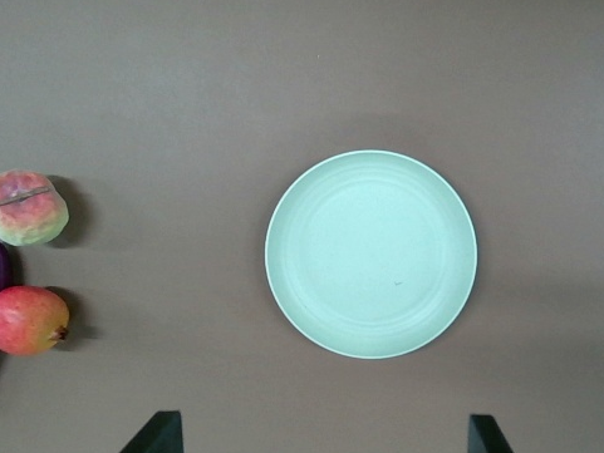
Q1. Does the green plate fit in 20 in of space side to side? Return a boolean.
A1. true

